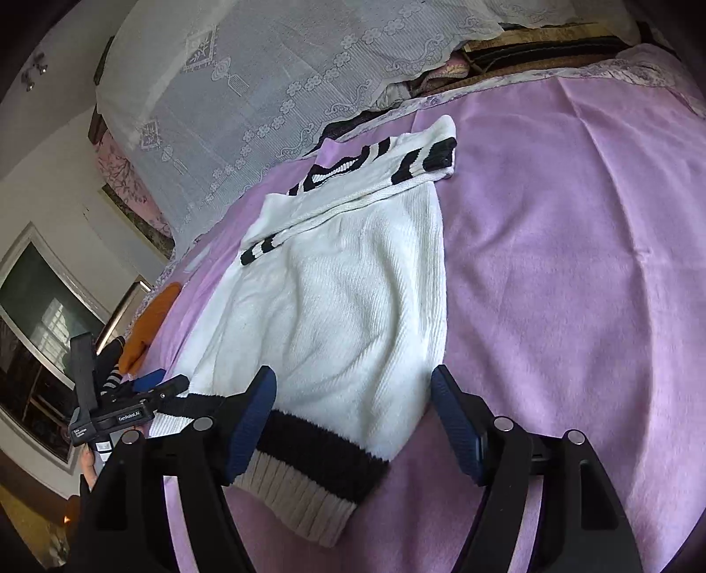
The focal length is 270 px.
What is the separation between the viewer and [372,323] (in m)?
0.160

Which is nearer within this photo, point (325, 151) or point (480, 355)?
point (480, 355)

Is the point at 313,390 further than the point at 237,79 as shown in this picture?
No

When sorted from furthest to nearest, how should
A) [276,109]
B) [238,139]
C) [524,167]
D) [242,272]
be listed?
[238,139], [276,109], [242,272], [524,167]

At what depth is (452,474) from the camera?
0.085 meters

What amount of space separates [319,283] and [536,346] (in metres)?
0.153

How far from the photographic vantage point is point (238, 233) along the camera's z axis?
0.506 m

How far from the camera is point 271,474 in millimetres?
117

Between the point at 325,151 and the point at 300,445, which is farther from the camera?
the point at 325,151

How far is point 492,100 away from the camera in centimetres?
28.3

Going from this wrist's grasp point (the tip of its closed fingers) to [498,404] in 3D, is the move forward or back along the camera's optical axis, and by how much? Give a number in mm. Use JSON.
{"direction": "back", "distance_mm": 37}

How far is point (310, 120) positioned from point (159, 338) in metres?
0.690

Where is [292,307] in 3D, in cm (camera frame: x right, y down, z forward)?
(-5.0, 0.6, 21.3)

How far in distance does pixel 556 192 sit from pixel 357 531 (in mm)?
230

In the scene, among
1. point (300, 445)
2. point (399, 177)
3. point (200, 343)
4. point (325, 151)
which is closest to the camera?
point (300, 445)

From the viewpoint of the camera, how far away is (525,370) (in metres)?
0.094

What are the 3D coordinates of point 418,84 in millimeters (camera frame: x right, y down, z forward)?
(159, -534, 506)

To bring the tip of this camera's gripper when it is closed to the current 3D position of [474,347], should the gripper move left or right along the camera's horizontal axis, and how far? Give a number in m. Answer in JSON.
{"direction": "right", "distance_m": 0.054}

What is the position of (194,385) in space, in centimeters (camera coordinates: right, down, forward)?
(-15.7, 8.4, 22.3)

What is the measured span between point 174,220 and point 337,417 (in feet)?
4.203

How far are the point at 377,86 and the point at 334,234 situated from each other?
21.58 inches

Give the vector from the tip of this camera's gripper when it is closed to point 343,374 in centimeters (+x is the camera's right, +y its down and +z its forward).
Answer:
(-0.7, 0.3, 1.0)

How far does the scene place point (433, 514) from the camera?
0.251 feet

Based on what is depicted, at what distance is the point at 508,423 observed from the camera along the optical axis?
2.75 inches

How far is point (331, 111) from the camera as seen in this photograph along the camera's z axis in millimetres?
631

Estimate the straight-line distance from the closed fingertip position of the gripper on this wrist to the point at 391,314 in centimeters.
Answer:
4.2

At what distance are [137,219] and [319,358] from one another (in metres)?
1.992
